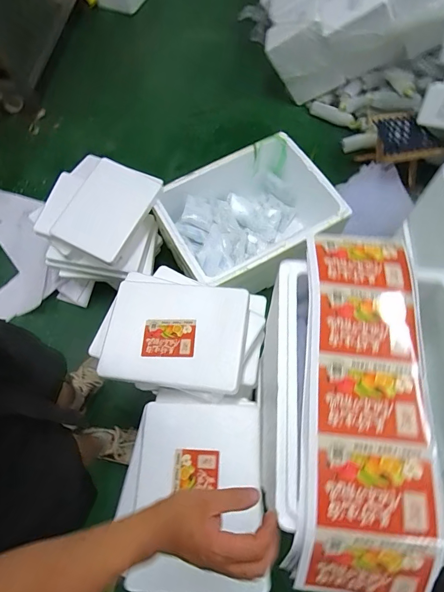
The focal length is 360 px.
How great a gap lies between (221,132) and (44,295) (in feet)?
3.955

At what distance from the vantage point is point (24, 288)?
5.028 feet

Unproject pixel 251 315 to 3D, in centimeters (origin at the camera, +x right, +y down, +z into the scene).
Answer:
(7.8, 5.2, 96.7)

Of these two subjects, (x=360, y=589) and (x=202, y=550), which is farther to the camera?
(x=360, y=589)

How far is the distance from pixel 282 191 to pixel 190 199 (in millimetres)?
415

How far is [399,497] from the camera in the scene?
0.412m

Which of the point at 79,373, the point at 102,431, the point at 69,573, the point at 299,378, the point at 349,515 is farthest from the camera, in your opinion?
the point at 79,373

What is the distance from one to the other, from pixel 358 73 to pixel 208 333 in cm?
154.0

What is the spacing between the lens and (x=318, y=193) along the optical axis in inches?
55.47

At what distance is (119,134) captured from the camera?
202.9 cm

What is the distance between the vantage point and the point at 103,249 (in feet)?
4.027

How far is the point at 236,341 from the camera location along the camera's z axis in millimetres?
867

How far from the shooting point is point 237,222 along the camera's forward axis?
1.503 metres

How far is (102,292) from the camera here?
144.2 centimetres

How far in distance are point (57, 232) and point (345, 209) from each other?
0.994 metres

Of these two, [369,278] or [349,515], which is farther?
[369,278]

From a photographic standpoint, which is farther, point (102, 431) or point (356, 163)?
point (356, 163)

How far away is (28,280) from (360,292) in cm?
145.6

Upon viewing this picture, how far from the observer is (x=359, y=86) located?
1.752 m

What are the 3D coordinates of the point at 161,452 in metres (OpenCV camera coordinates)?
(-0.131, 0.338, 0.784)

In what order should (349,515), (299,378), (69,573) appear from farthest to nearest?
(299,378)
(349,515)
(69,573)

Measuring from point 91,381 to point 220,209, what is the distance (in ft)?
2.670

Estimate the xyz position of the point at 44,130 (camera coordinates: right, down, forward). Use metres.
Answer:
(-0.926, -0.861, 1.892)
